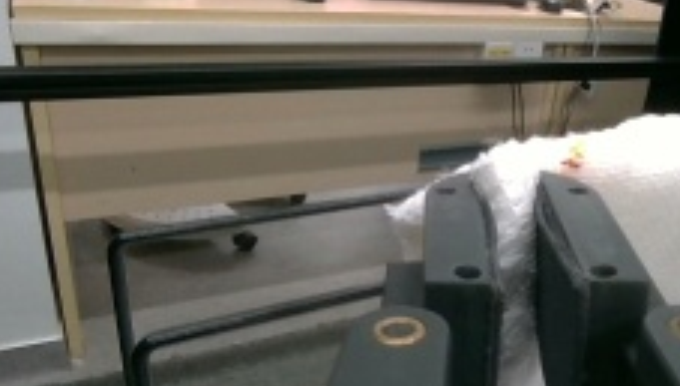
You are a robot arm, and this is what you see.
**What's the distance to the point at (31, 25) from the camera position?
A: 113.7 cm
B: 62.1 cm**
A: 113.7 cm

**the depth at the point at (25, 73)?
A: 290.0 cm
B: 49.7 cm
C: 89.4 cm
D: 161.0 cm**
C: 89.4 cm

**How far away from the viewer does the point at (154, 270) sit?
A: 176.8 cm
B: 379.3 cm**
A: 176.8 cm

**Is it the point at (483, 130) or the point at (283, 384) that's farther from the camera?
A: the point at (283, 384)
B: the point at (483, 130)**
B: the point at (483, 130)

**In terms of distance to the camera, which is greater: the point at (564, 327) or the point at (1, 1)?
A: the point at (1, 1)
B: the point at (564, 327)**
A: the point at (1, 1)

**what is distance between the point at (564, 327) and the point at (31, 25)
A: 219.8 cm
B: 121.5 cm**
B: 121.5 cm

